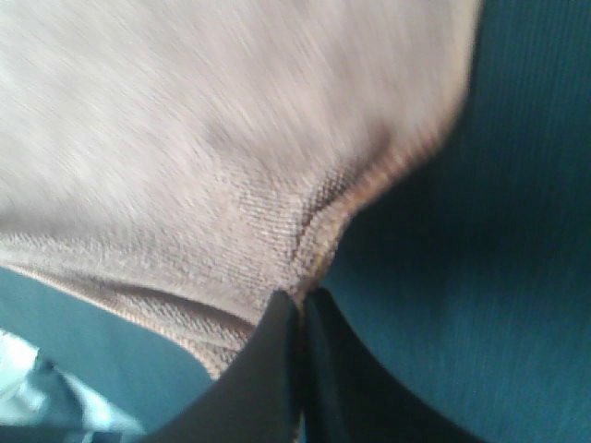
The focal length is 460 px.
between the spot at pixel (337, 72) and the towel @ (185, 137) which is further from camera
towel @ (185, 137)
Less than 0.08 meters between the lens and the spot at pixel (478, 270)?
No.
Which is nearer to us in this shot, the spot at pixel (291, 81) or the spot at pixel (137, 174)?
spot at pixel (291, 81)
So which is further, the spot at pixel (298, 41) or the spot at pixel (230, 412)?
spot at pixel (298, 41)
